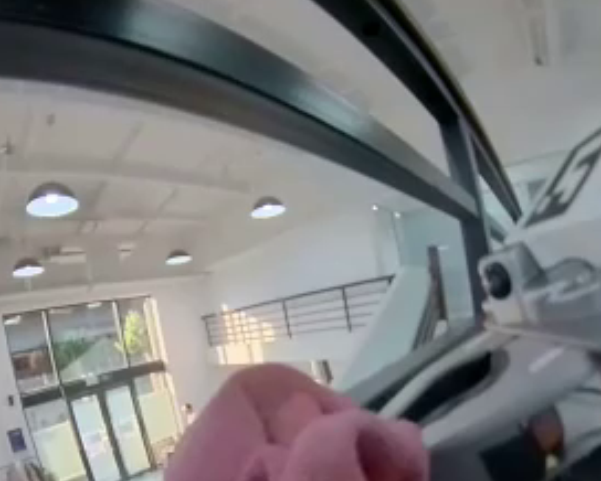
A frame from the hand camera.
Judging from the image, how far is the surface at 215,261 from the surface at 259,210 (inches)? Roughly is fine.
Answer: 125 in
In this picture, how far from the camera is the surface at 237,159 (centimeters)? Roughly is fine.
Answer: 549 cm
